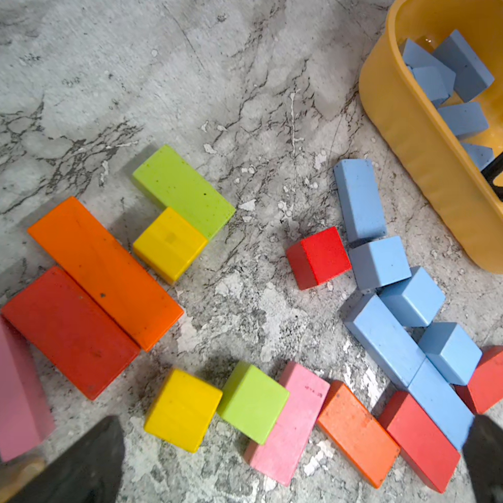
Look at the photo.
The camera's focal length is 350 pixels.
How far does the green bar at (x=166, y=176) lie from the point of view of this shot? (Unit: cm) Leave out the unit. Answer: 21.0
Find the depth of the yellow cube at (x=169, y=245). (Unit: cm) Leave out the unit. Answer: 18.9
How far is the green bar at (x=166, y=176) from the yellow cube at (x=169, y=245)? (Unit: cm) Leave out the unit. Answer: 4.5
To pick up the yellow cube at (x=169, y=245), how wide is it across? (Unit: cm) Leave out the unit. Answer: 2.9
